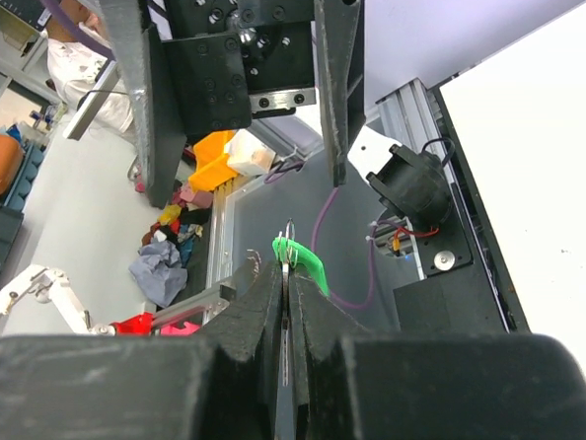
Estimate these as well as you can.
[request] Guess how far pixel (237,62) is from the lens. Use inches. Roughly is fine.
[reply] 8 in.
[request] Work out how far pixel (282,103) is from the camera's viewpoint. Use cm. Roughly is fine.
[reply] 22 cm.
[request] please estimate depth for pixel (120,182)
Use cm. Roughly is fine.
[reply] 258 cm.
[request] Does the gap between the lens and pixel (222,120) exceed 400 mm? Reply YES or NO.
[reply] NO.
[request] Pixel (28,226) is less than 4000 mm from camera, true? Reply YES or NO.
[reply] YES.
